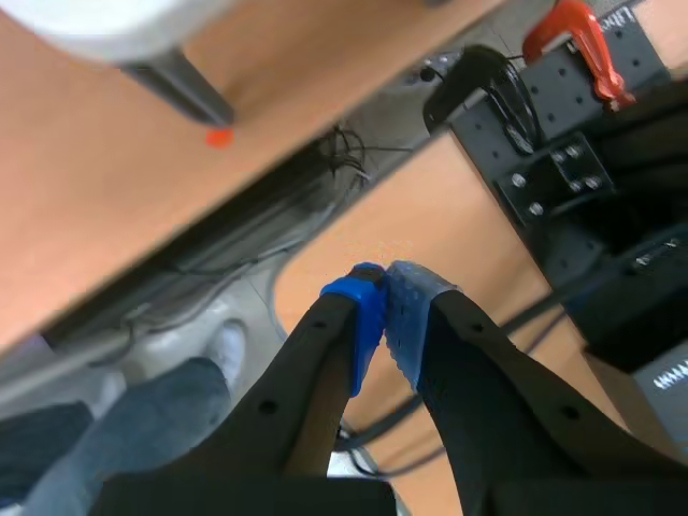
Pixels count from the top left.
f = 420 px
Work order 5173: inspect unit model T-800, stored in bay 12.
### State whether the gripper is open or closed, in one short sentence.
The gripper is closed.

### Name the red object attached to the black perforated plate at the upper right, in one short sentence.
It is a clamp.

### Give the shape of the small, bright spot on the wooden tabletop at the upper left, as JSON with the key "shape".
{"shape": "round"}

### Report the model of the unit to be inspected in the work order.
Model T-800

### What is the depth value of the spot at pixel <208, 16>? (Unit: inches)
Depth: 8.1 in.

### Please identify which of the spot at pixel <564, 283> and the spot at pixel <653, 112> is nearest the camera.
The spot at pixel <653, 112>.

### Tell me the distance from the viewpoint to the spot at pixel <605, 43>. (Unit: inches)
Its depth is about 14.9 in.

### For this image, is the camera closer to the spot near <178, 82> or not, when compared with the spot at pixel <142, 208>? (Y/N)
Y

